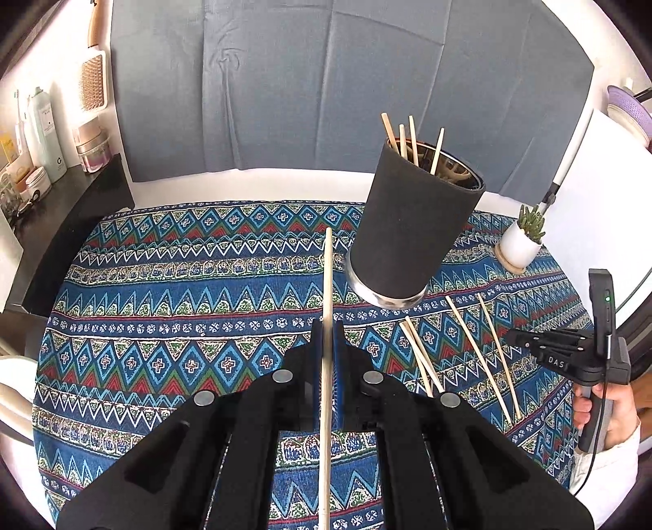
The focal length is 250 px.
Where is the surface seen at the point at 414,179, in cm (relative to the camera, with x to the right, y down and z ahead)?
(7.1, -7.0, 18.4)

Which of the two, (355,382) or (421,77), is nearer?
(355,382)

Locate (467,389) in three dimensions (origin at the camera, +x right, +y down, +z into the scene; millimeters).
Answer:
(158, 138, 224)

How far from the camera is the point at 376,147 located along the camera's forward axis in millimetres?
444

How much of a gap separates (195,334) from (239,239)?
141 millimetres

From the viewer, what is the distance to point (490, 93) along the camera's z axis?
349 millimetres

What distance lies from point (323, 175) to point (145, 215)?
0.336m

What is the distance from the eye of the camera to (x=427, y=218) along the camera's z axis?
0.656 ft

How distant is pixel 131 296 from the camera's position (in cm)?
23.3

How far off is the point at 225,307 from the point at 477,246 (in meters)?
0.411

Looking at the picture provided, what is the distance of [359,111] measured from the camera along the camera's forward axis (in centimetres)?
38.1

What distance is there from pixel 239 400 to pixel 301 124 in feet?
1.416

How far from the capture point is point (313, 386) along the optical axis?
0.257 ft

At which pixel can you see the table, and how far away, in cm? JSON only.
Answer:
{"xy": [163, 285], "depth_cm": 25.3}

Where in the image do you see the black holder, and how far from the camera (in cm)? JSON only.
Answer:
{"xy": [411, 241], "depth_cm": 22.2}

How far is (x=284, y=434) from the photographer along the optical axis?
0.587ft

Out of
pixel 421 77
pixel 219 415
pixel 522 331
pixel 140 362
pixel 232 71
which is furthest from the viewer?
pixel 421 77

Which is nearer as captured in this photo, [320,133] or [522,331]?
[522,331]

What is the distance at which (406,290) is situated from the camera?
0.901 ft
